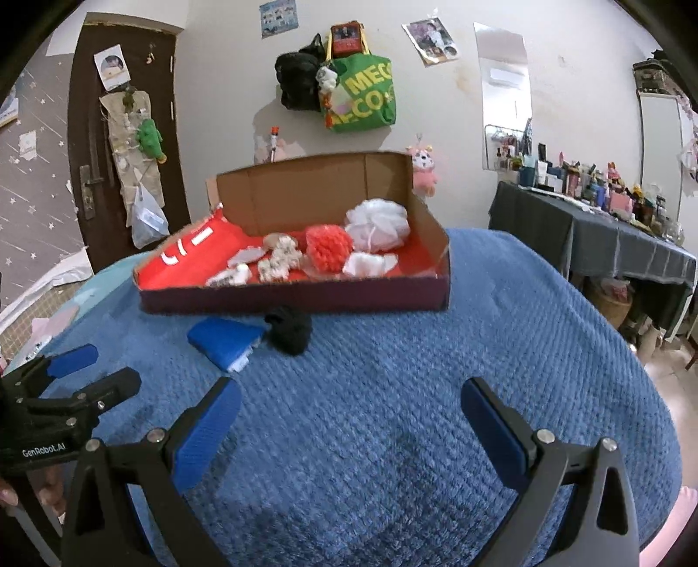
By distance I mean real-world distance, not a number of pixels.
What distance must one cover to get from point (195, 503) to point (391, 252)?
0.36 m

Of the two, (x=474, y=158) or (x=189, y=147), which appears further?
(x=189, y=147)

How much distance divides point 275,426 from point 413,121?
135.0 cm

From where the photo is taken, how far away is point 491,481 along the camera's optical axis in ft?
0.35

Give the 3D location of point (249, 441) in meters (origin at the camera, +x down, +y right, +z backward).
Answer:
(0.086, -0.062, -0.142)

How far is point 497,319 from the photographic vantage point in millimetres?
228

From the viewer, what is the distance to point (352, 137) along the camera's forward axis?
113.0 cm

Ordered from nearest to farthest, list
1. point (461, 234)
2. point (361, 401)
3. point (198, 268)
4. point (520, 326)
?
point (361, 401) → point (520, 326) → point (198, 268) → point (461, 234)

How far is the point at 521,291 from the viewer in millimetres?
265

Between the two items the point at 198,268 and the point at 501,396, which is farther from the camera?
the point at 198,268

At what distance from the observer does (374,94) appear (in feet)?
2.87

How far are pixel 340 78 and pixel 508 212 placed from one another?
0.96m

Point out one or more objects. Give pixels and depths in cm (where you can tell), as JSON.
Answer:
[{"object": "white mesh puff", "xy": [378, 223]}, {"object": "blue blanket", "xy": [480, 349], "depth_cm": 19.7}, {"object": "cluttered table", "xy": [611, 227]}, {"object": "dark door", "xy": [91, 131]}, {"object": "folded blue cloth", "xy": [225, 340], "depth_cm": 21.2}, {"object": "shallow cardboard box", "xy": [297, 301], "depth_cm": 24.1}]

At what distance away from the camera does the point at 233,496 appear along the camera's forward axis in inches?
4.29

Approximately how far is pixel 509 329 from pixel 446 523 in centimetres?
17.7

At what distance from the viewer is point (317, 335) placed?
231 mm

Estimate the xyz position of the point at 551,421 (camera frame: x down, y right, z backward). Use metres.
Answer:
(0.079, 0.134, -0.127)

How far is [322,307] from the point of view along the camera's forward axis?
246 mm
